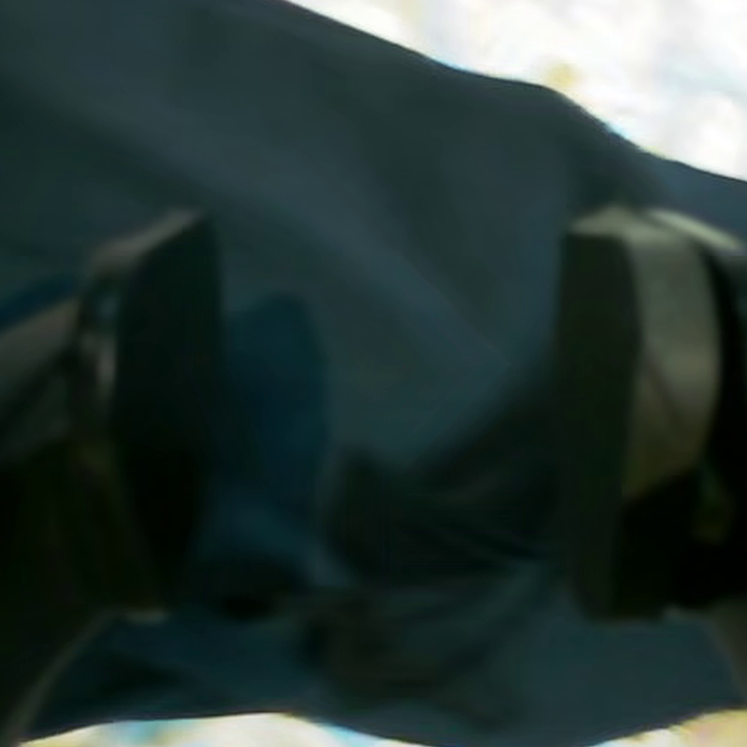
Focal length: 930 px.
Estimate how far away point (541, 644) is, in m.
0.26
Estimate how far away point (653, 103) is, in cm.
28.4
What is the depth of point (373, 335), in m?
0.24
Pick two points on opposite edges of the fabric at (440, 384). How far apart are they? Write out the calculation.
Physical size ≈ 17.8 cm
Opposite edges: (347, 725), (523, 85)
Size in pixels = √((523 - 347)² + (725 - 85)²) = 664 px
